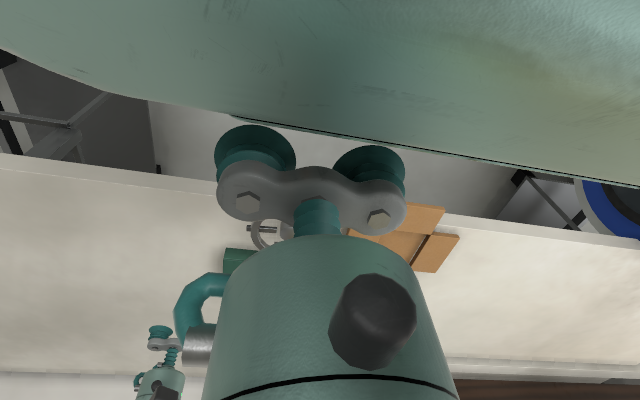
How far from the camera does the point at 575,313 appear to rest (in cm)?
108.4

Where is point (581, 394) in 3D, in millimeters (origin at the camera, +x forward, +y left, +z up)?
(1340, -1112, -827)

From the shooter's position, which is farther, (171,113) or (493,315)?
(171,113)

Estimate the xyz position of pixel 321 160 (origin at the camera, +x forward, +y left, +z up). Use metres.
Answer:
(1.634, -0.008, 0.205)

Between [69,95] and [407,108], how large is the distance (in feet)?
5.283

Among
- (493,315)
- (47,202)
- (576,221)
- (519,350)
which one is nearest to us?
(47,202)

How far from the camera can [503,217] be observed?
1828mm

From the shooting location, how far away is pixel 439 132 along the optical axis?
0.073 metres

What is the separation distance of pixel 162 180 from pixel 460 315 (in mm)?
986

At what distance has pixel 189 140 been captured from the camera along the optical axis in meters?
1.520

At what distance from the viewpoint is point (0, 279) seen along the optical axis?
80.8 centimetres

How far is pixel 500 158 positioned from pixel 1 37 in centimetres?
11.0

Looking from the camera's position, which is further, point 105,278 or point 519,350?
point 519,350

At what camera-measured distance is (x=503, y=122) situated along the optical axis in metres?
0.063

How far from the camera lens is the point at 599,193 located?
3.406 ft

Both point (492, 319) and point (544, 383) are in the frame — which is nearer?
point (492, 319)

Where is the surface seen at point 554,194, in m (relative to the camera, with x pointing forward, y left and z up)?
(1.734, -1.290, 0.030)

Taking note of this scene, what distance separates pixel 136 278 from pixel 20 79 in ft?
3.301

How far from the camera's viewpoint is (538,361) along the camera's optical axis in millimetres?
1325

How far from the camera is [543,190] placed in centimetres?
171.0

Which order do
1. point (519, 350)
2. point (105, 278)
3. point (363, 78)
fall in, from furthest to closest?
point (519, 350)
point (105, 278)
point (363, 78)

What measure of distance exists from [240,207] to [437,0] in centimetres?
8.7

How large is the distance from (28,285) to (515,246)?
1.289 m
